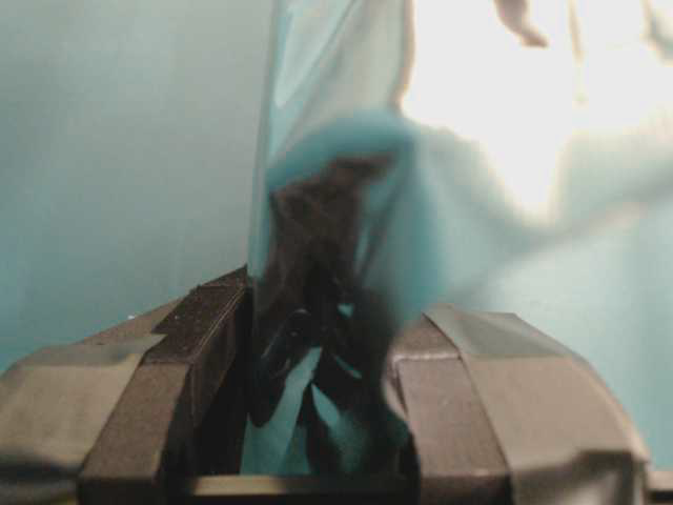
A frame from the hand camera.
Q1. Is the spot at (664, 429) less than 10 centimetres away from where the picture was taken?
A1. no

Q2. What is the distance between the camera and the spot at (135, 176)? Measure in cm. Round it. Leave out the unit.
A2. 20

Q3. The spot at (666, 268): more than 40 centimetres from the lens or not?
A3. no

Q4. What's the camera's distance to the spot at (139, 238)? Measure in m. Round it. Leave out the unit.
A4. 0.19

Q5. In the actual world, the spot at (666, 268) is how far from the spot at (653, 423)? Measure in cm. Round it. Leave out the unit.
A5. 5

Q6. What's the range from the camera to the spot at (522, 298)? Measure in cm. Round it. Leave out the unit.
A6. 19

